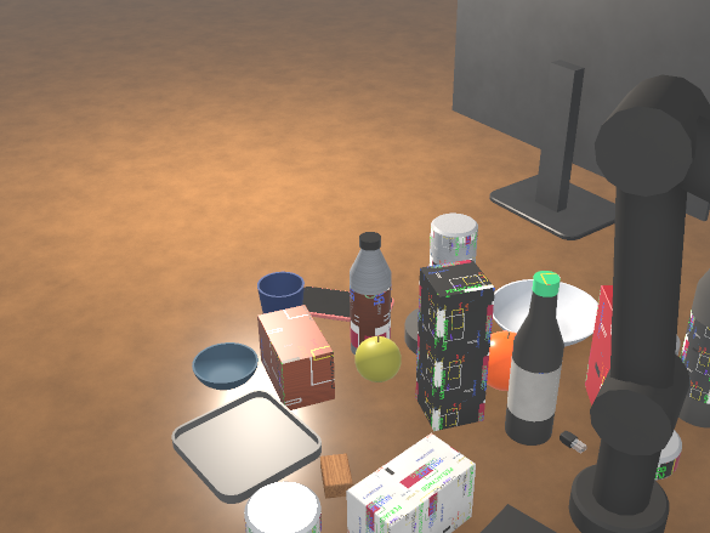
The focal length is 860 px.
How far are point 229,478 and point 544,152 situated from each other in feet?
2.822

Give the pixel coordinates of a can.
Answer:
[283, 517]

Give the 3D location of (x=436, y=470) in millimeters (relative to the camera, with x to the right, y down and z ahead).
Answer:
(88, 221, 930)

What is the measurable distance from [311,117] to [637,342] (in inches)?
52.27

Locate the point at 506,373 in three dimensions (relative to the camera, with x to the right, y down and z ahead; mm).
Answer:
(199, 140, 1126)

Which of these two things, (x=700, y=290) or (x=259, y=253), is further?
(x=259, y=253)

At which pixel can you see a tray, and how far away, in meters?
(245,444), 1.082 meters

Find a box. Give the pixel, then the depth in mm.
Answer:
(412, 499), 895 mm

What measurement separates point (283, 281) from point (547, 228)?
537 mm

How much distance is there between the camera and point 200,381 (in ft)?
3.815

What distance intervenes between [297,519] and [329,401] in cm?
23.9

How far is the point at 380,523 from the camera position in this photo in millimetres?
879

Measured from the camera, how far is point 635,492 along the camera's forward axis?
0.918 metres

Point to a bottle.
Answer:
(535, 366)

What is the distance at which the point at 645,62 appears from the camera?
135.5cm

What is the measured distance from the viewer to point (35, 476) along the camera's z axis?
1.044 m

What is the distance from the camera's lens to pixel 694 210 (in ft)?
4.485

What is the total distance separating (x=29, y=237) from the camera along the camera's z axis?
1.547m

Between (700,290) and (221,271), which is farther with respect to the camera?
(221,271)

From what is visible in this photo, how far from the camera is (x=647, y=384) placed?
0.844 metres
